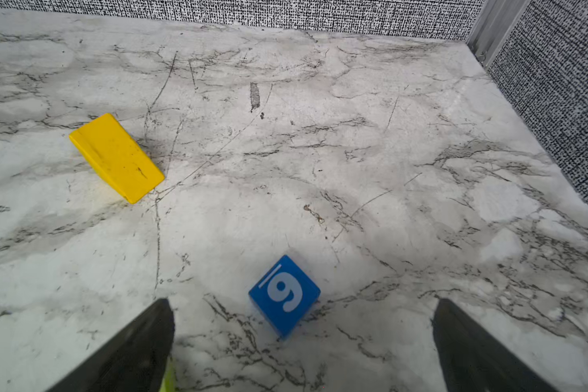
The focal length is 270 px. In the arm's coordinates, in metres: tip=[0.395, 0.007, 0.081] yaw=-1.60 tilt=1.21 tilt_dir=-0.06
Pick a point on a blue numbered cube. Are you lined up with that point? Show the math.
Blue numbered cube: at (285, 292)
Going straight down, the gripper lands at: (293, 355)
Offset right in the image ≈ -0.005 m
Offset up in the image ≈ 0.026 m
Image right, in the arm's axes = (cos(yaw), sin(yaw)) = (cos(-1.60), sin(-1.60)) = (-0.029, -1.000)
Image up, in the arm's axes = (-sin(yaw), cos(yaw)) = (1.000, -0.029)
Move = offset right * image right + offset up * image up = -0.005 * (-0.029, -1.000) + 0.026 * (1.000, -0.029) = (0.026, 0.004) m
Target = tip + move = (0.395, 0.007) + (0.026, 0.004) = (0.421, 0.011) m
Length of the move = sqrt(0.026^2 + 0.004^2) = 0.026 m
Lined up (within 0.02 m)? 0.026 >= 0.02, so no
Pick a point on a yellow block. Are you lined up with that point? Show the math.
Yellow block: at (102, 139)
Going straight down, the gripper lands at: (293, 355)
Offset right in the image ≈ -0.135 m
Offset up in the image ≈ 0.112 m
Image right, in the arm's axes = (cos(yaw), sin(yaw)) = (cos(-1.60), sin(-1.60)) = (-0.029, -1.000)
Image up, in the arm's axes = (-sin(yaw), cos(yaw)) = (1.000, -0.029)
Move = offset right * image right + offset up * image up = -0.135 * (-0.029, -1.000) + 0.112 * (1.000, -0.029) = (0.116, 0.132) m
Target = tip + move = (0.395, 0.007) + (0.116, 0.132) = (0.511, 0.139) m
Length of the move = sqrt(0.116^2 + 0.132^2) = 0.176 m
Lined up (within 0.02 m)? 0.176 >= 0.02, so no
